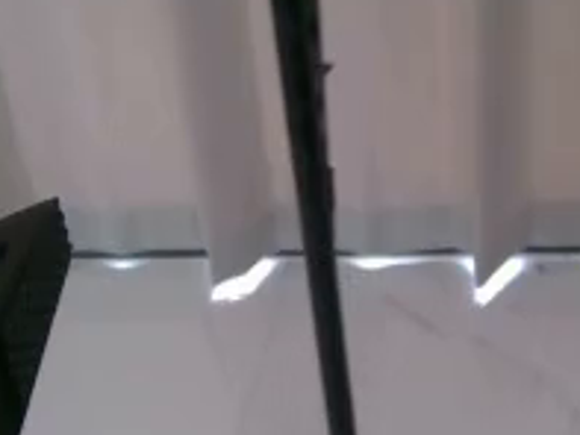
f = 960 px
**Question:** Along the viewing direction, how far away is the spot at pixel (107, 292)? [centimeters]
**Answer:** about 162.5 cm

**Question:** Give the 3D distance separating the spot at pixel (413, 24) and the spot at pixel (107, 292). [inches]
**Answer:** about 26.4 in

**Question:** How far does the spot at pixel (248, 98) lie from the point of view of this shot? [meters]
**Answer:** about 1.512 m

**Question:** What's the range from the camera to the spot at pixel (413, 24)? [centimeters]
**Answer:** about 140.2 cm

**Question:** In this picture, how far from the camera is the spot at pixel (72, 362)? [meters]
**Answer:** about 1.466 m

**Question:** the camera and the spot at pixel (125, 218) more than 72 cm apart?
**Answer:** yep

